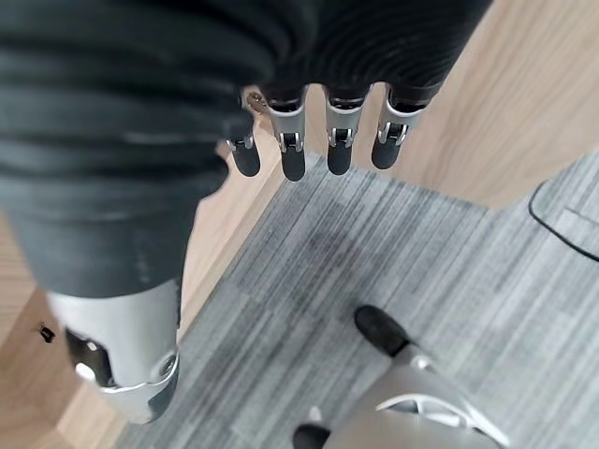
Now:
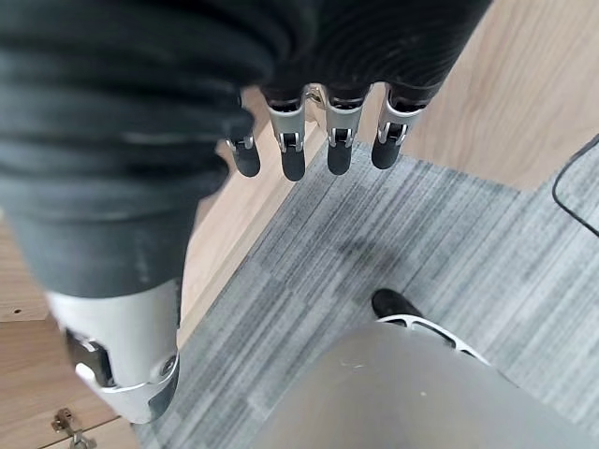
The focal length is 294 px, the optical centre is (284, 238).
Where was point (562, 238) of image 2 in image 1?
[528, 250]
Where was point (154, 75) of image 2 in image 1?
on the gripper
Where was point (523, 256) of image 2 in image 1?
[494, 269]
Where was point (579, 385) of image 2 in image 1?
[550, 389]
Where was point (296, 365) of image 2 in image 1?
[281, 388]
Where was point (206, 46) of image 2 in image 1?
on the gripper
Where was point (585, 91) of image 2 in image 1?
[563, 127]
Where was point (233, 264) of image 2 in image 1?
[210, 287]
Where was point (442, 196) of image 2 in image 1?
[417, 213]
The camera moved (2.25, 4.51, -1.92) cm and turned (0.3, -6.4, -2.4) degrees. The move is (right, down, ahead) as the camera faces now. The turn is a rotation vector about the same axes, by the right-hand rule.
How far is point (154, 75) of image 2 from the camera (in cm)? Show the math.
In image 1: it moves with the camera, so can't triangulate
Depth ~ 4.1 cm
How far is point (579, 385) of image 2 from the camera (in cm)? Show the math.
In image 1: (550, 389)
Lens distortion: too large to triangulate
Depth ~ 46.8 cm
